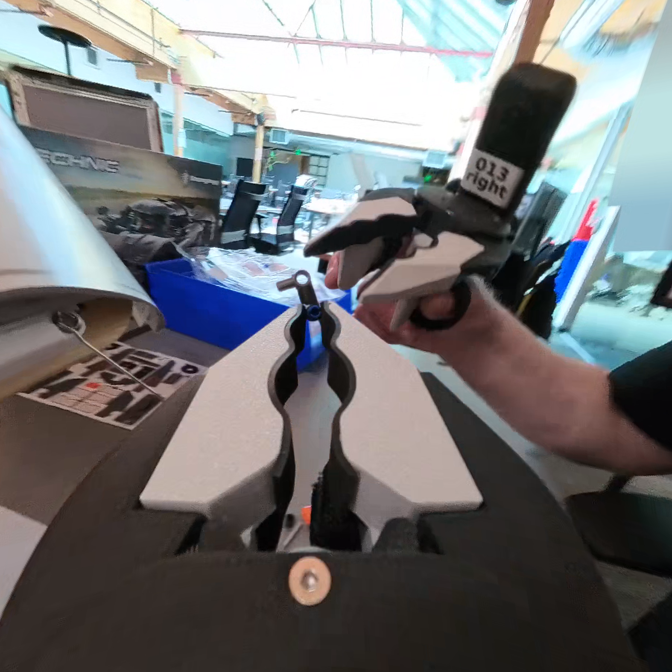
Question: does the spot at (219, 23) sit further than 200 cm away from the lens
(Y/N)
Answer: Y

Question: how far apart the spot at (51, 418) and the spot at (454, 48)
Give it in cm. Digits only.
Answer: 640.1

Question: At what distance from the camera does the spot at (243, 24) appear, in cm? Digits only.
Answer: 492.1

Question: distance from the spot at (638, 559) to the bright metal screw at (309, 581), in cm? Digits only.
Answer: 40.8

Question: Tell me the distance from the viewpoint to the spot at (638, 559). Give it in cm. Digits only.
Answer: 31.7

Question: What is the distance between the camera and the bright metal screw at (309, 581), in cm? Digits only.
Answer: 5.1

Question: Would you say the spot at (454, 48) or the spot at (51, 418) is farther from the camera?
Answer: spot at (454, 48)

